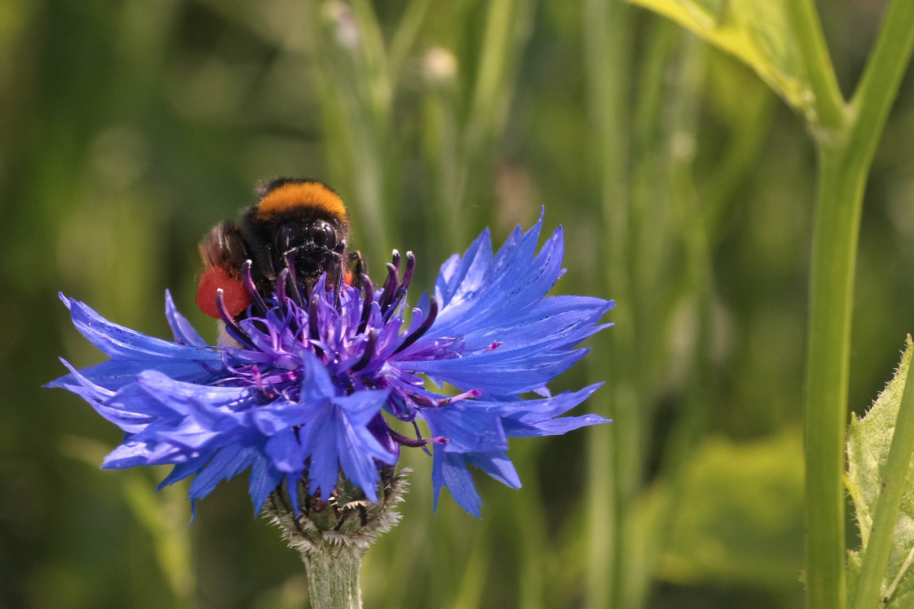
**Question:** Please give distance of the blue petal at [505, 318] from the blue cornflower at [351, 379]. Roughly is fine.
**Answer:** 1 cm.

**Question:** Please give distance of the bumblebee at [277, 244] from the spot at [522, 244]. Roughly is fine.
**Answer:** 2 cm.

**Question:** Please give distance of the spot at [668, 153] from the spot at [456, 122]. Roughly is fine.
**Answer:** 2 cm.

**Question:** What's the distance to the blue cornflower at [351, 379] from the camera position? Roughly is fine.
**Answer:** 10 cm.

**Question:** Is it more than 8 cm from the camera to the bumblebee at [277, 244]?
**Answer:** Yes.

